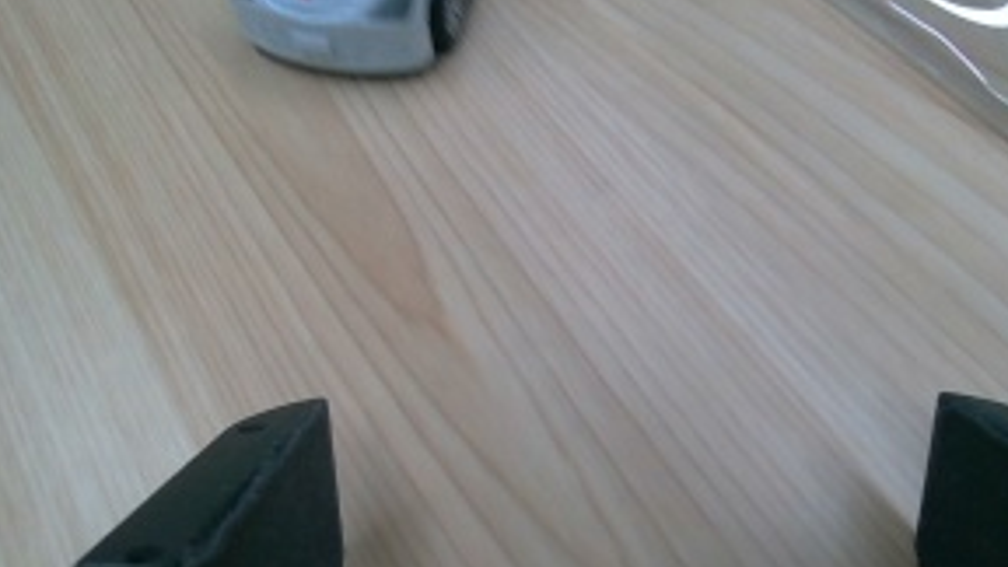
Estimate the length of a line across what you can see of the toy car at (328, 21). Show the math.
Real size ≈ 4.1 cm
Opposite edges: (243, 21), (467, 21)
Size in pixels = 467 - 243 = 224 px
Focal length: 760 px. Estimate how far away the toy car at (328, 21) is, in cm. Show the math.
Depth = focal length · real size / size in pixels = 760 · 4.1 / 224 = 13.9 cm
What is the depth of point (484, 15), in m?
0.155
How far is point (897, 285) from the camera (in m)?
0.124
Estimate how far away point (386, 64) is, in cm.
14.3
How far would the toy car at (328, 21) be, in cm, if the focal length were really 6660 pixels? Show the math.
Depth = focal length · real size / size in pixels = 6660 · 4.1 / 224 = 121.9 cm
